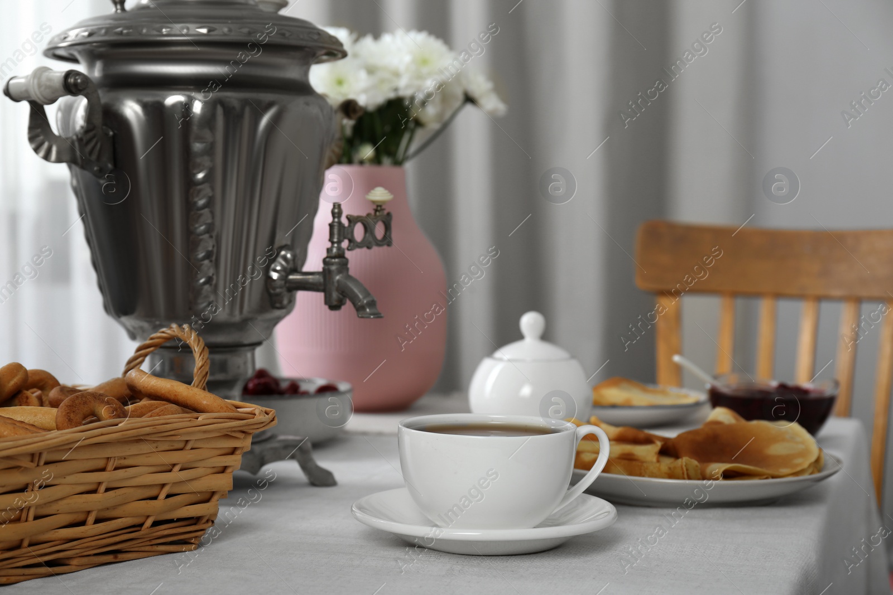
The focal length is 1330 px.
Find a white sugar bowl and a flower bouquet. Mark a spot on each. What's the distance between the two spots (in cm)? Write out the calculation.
White sugar bowl: pixel (531, 378), depth ≈ 101.3 cm
Flower bouquet: pixel (401, 92), depth ≈ 124.3 cm
Difference across the image ≈ 27.6 cm
Depth difference = 124.3 − 101.3 = 23.0 cm
Total distance = √(difference across the image² + depth difference²) = √(27.6² + 23.0²) = 35.9 cm
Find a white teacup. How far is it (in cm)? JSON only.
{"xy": [492, 468], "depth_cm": 77.9}
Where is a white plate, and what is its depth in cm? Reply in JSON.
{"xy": [481, 540], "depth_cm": 76.8}
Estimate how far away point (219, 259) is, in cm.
94.6
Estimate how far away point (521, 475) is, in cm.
77.9
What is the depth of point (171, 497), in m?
0.783
